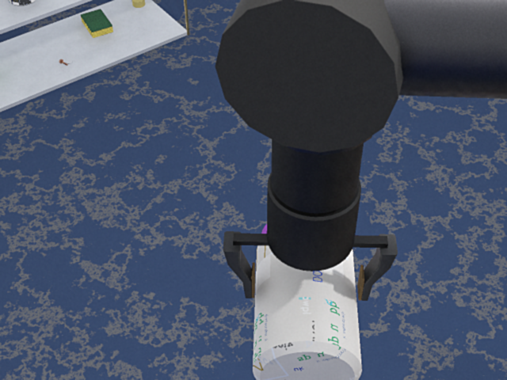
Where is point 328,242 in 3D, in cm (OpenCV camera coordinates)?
(5.5, 3.8, 56.4)

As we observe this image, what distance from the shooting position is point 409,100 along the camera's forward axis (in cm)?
225.9

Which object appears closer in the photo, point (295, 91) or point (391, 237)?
point (295, 91)

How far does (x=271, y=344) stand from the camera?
1.986ft

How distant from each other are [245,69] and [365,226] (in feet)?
4.998

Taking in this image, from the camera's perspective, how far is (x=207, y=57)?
2.420 metres

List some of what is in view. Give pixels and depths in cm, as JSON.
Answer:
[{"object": "jar", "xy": [305, 321], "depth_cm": 60.7}]

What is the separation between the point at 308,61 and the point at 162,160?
1703 mm

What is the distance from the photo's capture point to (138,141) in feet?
7.065

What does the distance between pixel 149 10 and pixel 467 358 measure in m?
1.563

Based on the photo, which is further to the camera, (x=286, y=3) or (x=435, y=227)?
(x=435, y=227)

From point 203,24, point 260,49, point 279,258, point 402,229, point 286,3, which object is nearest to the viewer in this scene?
point 286,3

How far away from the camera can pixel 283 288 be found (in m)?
0.635

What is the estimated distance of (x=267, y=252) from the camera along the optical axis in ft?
2.218

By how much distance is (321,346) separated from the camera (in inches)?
23.42

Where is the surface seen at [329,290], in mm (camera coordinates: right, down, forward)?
(62, 82, 632)

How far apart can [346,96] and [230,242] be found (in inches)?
8.71

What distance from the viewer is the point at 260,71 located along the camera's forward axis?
433 mm
